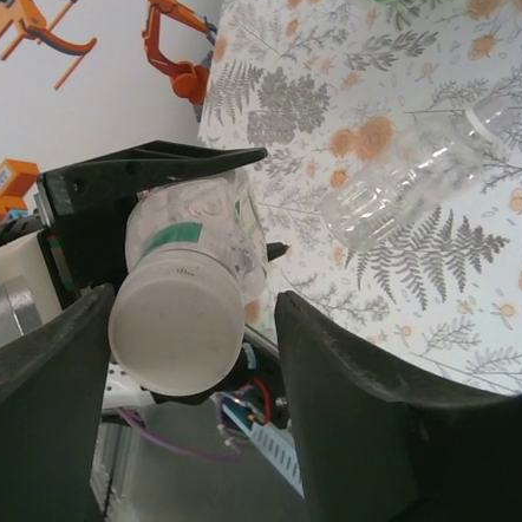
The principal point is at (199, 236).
1. From the gripper's fingertips, what is the position of the bottle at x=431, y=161, in centimetres? Axes: x forward, y right, z up.
(25.5, 20.5, 8.5)
2. Tell me the x, y, z offset in centimetres from the gripper's fingertips to the green label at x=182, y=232, along camera axes x forward, y right, z up.
(2.6, -0.5, 2.1)
